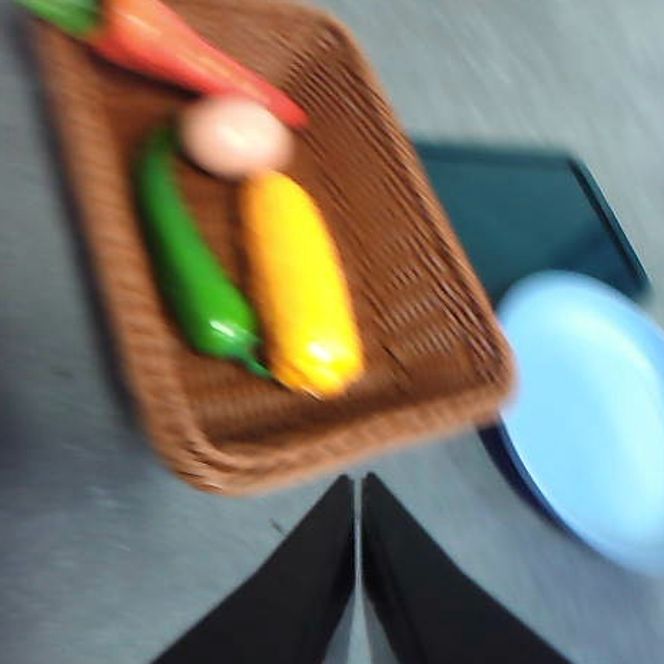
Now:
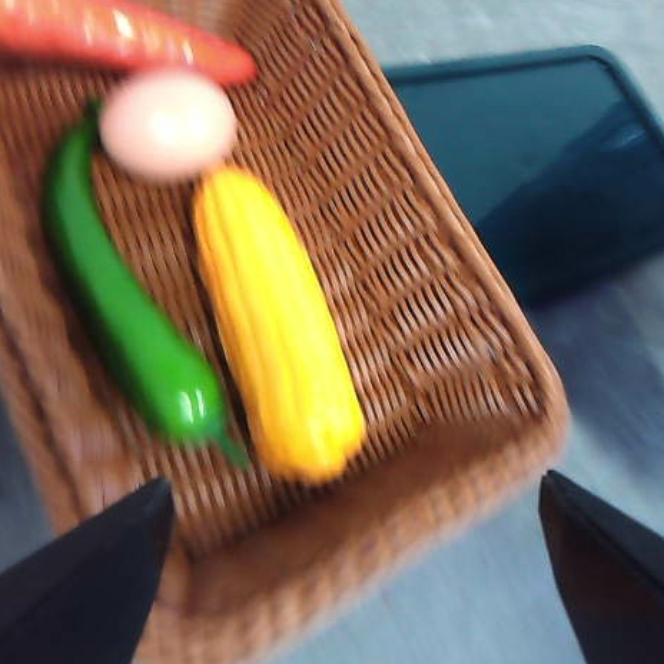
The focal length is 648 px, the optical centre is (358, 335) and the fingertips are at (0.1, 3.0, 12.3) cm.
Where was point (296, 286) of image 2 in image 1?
[318, 257]
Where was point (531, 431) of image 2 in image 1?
[487, 386]
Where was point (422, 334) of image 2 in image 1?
[411, 321]
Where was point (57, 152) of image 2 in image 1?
[147, 143]
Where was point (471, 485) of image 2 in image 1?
[437, 412]
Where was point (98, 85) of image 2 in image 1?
[179, 104]
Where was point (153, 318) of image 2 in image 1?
[209, 262]
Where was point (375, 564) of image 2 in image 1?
[364, 444]
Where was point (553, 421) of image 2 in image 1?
[506, 381]
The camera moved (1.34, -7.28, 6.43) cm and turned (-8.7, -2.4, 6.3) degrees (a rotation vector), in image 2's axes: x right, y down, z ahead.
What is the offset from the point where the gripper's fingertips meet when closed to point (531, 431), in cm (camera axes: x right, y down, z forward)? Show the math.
In image 1: (487, 386)
Lens distortion: small
With the camera's turn undone = (487, 386) rotated by (8.7, 2.4, -6.3) degrees = (515, 271)
Disparity in y = 271 − 431 = -160 px
Pixels from centre = 271 − 335 = -64 px
Depth = (focal length × move down − pixels from centre × move ahead) / disparity = (648 × (-7.28) − (-64) × 6.43) / (-160) = (-4717.44 − (-411.52)) / (-160) = -4305.92 / (-160) = 26.9 cm
Right of the camera = (x − centre x) × depth / focal length = (531 − 358) × 26.9 / 648 = 7.2 cm
Down from the camera = (y − centre y) × depth / focal length = (431 − 335) × 26.9 / 648 = 4.0 cm
Offset = (right, down, depth) − fingertips = (7.2, 4.0, 26.9) − (0.1, 3.0, 12.3) = (7.1, 1.0, 14.6) cm
Is that point where the fingertips would close? no
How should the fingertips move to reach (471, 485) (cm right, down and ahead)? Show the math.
In image 1: (437, 412)
Lens distortion: small
With the camera's turn undone = (437, 412) rotated by (8.7, 2.4, -6.3) degrees = (467, 303)
Disparity in y = 303 − 485 = -182 px
Pixels from centre = 303 − 335 = -32 px
Depth = (focal length × move down − pixels from centre × move ahead) / disparity = (648 × (-7.28) − (-32) × 6.43) / (-182) = (-4717.44 − (-205.76)) / (-182) = -4511.68 / (-182) = 24.8 cm
Right of the camera = (x − centre x) × depth / focal length = (471 − 358) × 24.8 / 648 = 4.3 cm
Down from the camera = (y − centre y) × depth / focal length = (485 − 335) × 24.8 / 648 = 5.7 cm
Offset = (right, down, depth) − fingertips = (4.3, 5.7, 24.8) − (0.1, 3.0, 12.3) = (4.2, 2.7, 12.5) cm
Is that point where the fingertips would close? no
